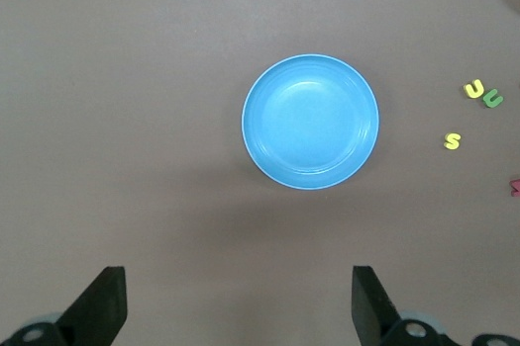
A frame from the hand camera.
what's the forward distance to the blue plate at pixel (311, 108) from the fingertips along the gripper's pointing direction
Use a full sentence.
The approach-axis offset between the TCP and the blue plate at pixel (311, 108) is 0.41 m.

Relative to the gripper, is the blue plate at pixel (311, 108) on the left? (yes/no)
no

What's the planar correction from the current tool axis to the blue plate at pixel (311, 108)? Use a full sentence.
Aligning the claw with the blue plate at pixel (311, 108) in gripper coordinates takes 0.08 m right and 0.06 m up.

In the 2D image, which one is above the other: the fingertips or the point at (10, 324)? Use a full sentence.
The fingertips appear above the point at (10, 324) in the 2D image.

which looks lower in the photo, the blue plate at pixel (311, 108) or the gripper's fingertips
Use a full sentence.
In the photo, the gripper's fingertips appear lower than the blue plate at pixel (311, 108).

